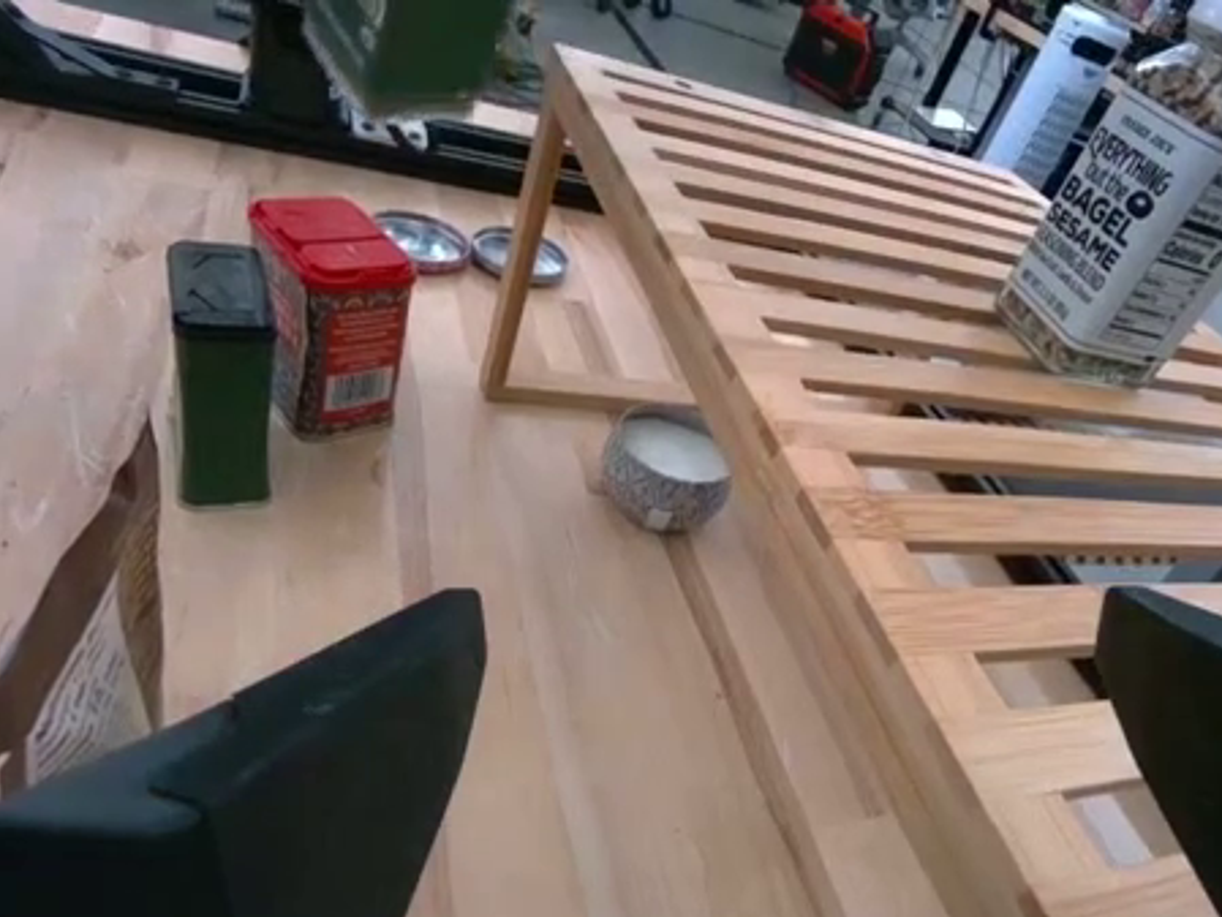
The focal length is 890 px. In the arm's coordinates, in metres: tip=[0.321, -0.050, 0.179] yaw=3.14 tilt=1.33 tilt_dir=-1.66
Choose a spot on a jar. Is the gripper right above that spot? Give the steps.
Jar: pixel (1207, 148)
Where the gripper would land: below the image
Error right in the image ≈ 0.104 m
Error up in the image ≈ 0.154 m
Image right, in the arm's axes = (cos(yaw), sin(yaw)) = (cos(3.14), sin(3.14)) = (-1.000, 0.002)
Image up, in the arm's axes = (-sin(yaw), cos(yaw)) = (-0.002, -1.000)
Move = error right × image right + error up × image up = 0.104 × (-1.000, 0.002) + 0.154 × (-0.002, -1.000) = (-0.104, -0.154) m
Target = tip + move = (0.321, -0.050) + (-0.104, -0.154) = (0.217, -0.204) m
Length of the move = √((-0.104)² + (-0.154)²) = 0.186 m
Lined up (within 0.02 m)? 0.186 ≥ 0.02, so no
